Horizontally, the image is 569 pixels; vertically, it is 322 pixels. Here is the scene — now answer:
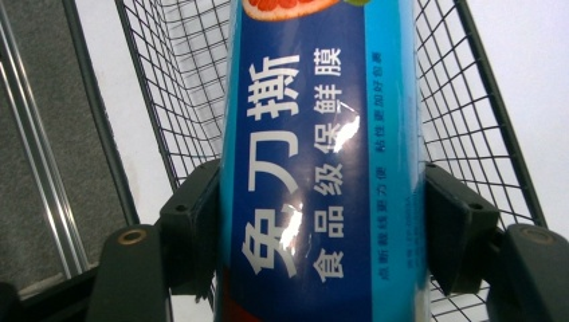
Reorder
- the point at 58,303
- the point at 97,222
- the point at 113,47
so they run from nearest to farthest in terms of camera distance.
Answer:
1. the point at 58,303
2. the point at 113,47
3. the point at 97,222

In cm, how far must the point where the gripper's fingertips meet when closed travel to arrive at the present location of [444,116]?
13.3

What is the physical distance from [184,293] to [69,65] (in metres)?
1.33

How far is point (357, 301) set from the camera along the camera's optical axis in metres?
0.06

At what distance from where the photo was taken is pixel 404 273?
0.216ft

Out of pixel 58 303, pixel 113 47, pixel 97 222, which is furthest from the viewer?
pixel 97 222

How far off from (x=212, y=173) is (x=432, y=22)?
19.0 centimetres

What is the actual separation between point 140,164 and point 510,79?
0.27 meters

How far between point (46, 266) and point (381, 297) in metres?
1.41

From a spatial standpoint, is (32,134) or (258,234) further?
(32,134)

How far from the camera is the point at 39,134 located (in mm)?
1079

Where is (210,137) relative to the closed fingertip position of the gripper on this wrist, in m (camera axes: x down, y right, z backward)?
(-0.025, -0.064, -0.100)

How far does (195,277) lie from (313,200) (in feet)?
0.12

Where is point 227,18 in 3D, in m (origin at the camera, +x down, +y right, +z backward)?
(-0.104, -0.042, -0.212)

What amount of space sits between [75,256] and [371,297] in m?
1.31

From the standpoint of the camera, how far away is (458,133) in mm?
196

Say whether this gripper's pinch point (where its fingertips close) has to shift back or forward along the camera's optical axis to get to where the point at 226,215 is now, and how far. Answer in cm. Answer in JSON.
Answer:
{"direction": "back", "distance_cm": 3.9}

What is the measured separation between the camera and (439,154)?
0.20 metres

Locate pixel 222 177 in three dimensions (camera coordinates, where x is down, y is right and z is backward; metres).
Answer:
(0.004, -0.017, -0.078)

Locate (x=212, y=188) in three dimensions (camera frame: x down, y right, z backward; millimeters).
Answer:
(8, -20, -81)

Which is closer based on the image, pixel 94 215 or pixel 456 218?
pixel 456 218

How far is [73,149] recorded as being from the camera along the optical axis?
1069mm

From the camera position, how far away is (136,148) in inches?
8.77

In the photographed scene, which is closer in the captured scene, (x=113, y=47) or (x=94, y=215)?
(x=113, y=47)

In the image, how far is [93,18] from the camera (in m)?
0.23

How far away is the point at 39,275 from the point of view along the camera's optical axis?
107.7 cm

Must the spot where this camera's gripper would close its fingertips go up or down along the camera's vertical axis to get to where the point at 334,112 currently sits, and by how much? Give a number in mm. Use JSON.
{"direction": "up", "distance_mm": 19}
